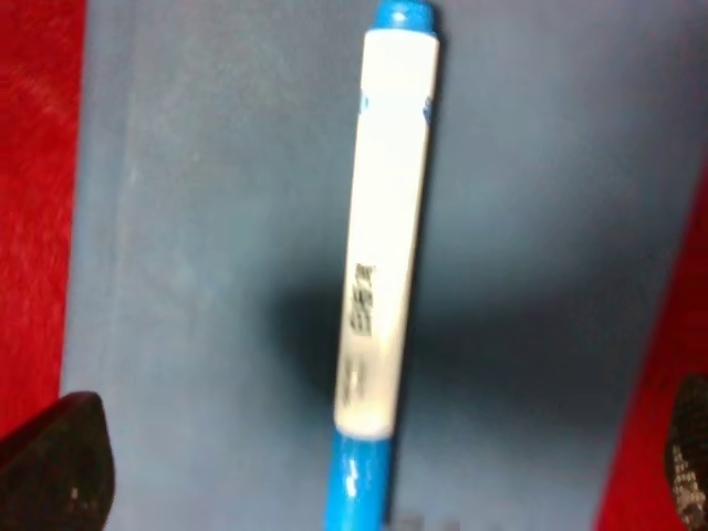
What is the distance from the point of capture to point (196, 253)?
0.604 ft

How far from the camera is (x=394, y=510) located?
7.32 inches

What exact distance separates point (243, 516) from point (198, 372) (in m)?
0.043

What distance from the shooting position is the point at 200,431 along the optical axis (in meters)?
0.191

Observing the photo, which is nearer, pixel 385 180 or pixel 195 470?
pixel 385 180

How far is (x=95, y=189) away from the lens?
0.601 feet

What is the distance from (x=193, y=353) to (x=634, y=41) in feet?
0.457

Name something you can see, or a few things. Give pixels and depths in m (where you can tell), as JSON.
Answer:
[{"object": "notebook cover", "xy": [199, 222], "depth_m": 0.183}, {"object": "pen", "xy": [383, 243]}]

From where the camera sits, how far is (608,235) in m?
0.171

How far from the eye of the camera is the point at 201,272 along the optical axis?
0.606ft

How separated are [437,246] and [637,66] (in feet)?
0.212

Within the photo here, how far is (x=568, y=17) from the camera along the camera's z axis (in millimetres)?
164

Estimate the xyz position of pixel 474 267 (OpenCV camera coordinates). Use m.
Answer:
(0.032, 0.002, 0.176)

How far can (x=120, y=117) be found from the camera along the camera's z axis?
18.1 cm

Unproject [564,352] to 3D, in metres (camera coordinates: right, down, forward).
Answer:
(0.055, 0.024, 0.176)

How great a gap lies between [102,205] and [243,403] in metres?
0.067

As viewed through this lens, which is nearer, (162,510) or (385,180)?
(385,180)
